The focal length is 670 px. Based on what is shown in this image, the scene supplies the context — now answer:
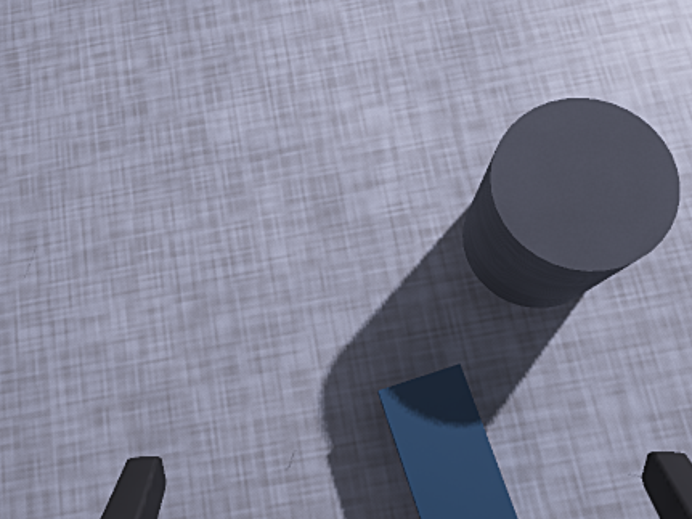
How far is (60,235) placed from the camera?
0.841 ft

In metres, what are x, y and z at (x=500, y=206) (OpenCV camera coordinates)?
(0.043, -0.015, 0.189)

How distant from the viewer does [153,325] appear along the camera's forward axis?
247mm

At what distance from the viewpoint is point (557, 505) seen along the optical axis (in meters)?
0.23

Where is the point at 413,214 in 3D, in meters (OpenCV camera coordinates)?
(0.025, -0.017, 0.253)

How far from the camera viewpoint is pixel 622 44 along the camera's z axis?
10.47 inches

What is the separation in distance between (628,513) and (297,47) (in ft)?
0.69

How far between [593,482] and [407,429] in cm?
6.8

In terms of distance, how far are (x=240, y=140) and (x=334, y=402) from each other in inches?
4.24

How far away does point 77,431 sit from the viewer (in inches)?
9.41

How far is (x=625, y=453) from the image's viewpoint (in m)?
0.23

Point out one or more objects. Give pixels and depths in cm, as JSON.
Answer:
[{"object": "block", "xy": [450, 469], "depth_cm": 21.1}, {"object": "cylinder", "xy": [569, 201], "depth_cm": 18.9}]

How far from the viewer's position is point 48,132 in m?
0.27

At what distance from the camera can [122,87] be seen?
0.887ft
